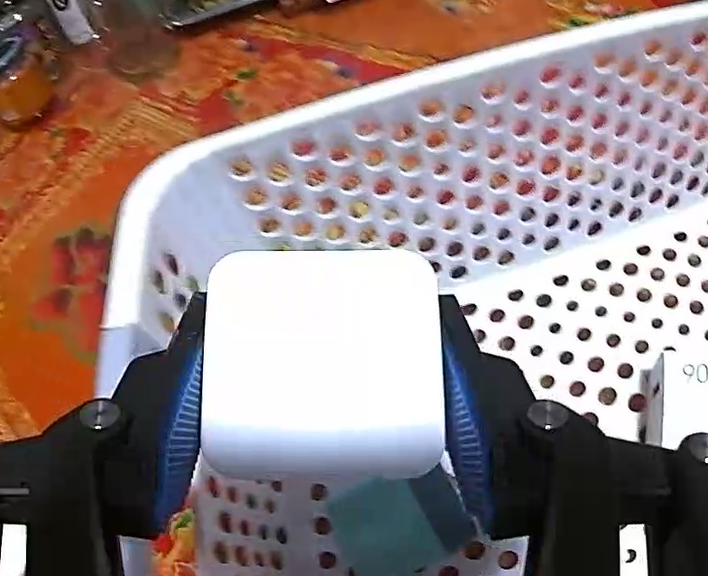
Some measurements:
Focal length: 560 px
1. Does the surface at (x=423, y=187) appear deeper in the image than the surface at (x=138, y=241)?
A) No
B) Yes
B
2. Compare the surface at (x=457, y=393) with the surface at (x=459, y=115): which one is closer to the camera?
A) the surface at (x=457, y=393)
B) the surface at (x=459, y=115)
A
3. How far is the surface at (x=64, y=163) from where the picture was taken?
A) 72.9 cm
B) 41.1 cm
B
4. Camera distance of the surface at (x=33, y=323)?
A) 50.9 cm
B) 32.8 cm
B
